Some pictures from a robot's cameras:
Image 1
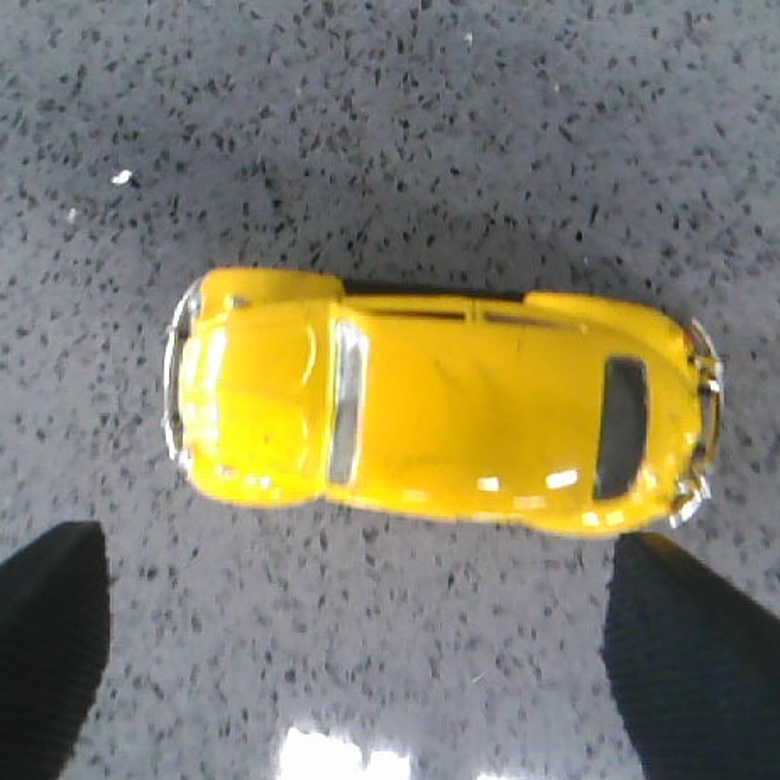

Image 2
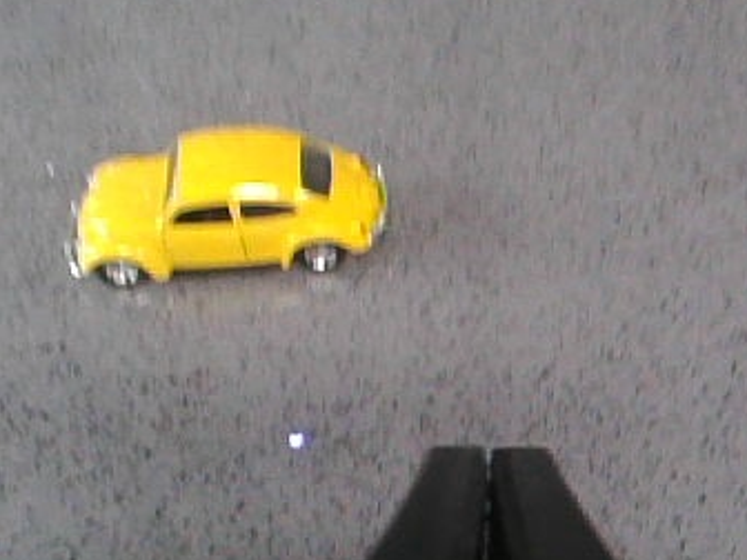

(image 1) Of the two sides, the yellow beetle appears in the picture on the right.
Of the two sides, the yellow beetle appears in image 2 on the left.
